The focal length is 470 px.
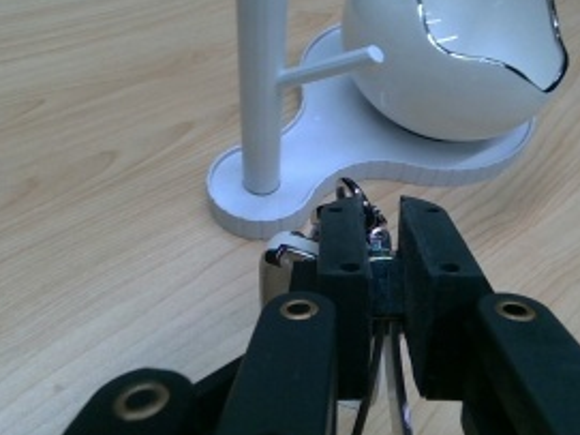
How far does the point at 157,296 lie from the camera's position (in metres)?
0.227

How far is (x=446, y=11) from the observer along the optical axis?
0.978 feet

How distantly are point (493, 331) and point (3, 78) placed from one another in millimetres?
340

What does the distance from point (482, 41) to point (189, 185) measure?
21.1 cm

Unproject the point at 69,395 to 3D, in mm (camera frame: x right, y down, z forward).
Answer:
(-89, 72, 199)

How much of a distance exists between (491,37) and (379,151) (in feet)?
0.372

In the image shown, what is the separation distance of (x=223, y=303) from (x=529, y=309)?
0.177 metres

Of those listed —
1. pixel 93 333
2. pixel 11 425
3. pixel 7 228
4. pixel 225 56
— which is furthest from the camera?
pixel 225 56

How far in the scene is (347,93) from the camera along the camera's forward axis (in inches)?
12.08

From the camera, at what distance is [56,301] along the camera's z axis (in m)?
0.223

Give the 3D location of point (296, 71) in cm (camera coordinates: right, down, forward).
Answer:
(0.3, -6.0, 19.2)

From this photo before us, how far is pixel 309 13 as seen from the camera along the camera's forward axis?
387 millimetres

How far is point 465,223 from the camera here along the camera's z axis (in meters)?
0.264

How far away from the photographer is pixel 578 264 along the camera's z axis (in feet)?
0.826

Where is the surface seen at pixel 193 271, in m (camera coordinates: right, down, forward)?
(-0.047, 0.026, 0.236)

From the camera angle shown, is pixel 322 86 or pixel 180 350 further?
pixel 322 86

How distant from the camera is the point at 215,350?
0.213 m

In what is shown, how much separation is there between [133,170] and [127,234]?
44 millimetres

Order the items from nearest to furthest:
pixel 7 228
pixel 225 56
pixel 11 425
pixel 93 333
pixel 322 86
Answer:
pixel 11 425
pixel 93 333
pixel 7 228
pixel 322 86
pixel 225 56

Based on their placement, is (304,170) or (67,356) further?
(304,170)

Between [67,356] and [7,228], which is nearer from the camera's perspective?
[67,356]

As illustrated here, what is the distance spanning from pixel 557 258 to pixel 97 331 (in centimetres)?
24.3

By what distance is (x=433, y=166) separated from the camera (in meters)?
0.271
